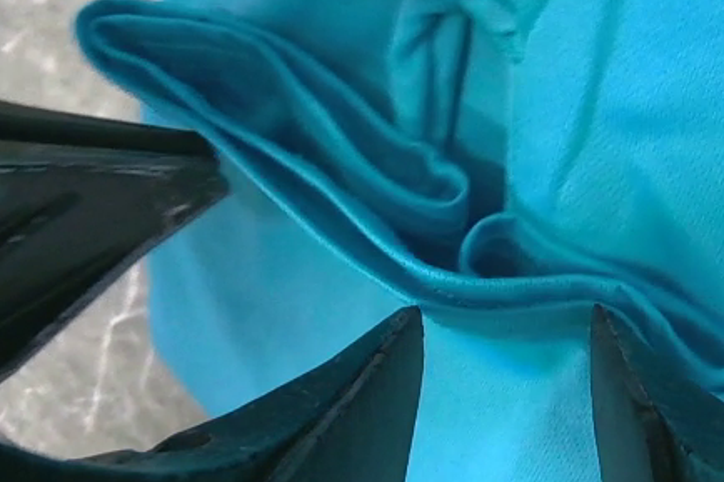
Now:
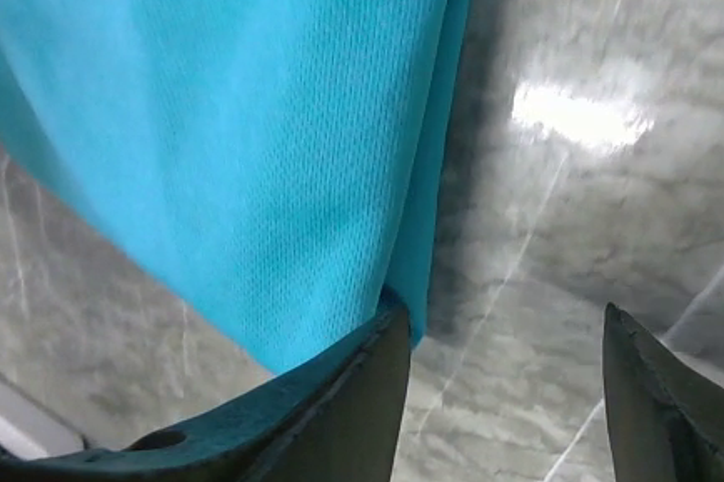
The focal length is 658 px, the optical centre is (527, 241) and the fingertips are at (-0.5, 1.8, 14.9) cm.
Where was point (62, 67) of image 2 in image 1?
[274, 357]
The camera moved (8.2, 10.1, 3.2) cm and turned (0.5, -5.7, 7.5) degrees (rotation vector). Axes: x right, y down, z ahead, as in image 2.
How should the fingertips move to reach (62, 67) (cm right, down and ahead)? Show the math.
Match in image 1: (274, 357)
Lens distortion: small
With the camera's turn undone = (274, 357) rotated by (-0.5, 5.7, -7.5) degrees = (363, 386)
Disparity in y = 386 - 67 = 319 px
Pixels from centre = 386 - 241 = 145 px
Depth = (focal length · move down - pixels from centre · move ahead) / disparity = (658 · 10.1 - 145 · 3.2) / 319 = (6645.8 - 464) / 319 = 6181.8 / 319 = 19.4 cm
Right of the camera ≈ -13.9 cm
Down from the camera ≈ -5.2 cm
Offset = (right, down, depth) - fingertips = (-13.9, -5.2, 19.4) - (-0.5, 1.8, 14.9) = (-13.4, -7.0, 4.5) cm
Between the fingers? no
